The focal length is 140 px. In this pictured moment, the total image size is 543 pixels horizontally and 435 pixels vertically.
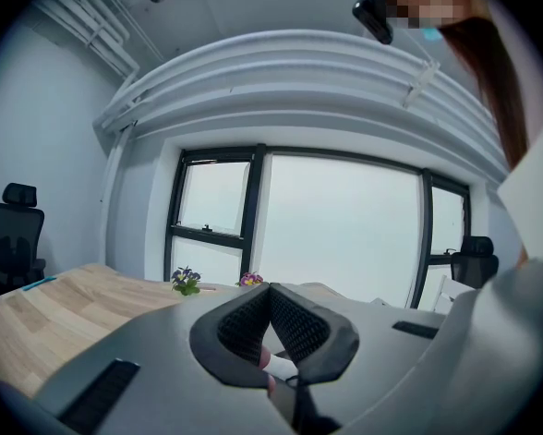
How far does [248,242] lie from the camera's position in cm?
113.4

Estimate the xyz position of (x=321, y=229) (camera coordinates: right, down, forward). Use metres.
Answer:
(0.425, 0.101, 1.144)

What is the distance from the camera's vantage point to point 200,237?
1265 millimetres

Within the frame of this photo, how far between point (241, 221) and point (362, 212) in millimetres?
1071

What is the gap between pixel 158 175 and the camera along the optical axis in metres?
1.110

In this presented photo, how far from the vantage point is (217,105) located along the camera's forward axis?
97.9 centimetres

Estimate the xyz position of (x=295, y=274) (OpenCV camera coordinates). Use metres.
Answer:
(0.206, 0.497, 1.153)

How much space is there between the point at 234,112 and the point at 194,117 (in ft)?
1.433

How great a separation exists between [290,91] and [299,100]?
0.100 metres

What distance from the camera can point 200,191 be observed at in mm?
1342

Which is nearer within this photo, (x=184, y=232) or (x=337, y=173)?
(x=337, y=173)

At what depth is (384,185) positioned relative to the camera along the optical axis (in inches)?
42.25

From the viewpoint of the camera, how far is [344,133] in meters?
0.843

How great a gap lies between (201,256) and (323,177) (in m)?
1.377

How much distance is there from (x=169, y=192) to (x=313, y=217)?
4.874ft

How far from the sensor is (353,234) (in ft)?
3.600

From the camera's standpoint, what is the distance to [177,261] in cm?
132.6

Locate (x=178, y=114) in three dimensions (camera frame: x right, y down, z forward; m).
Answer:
(-0.926, -1.053, 1.046)

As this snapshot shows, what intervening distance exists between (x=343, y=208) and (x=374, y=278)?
69.9 cm

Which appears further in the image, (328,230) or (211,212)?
(211,212)
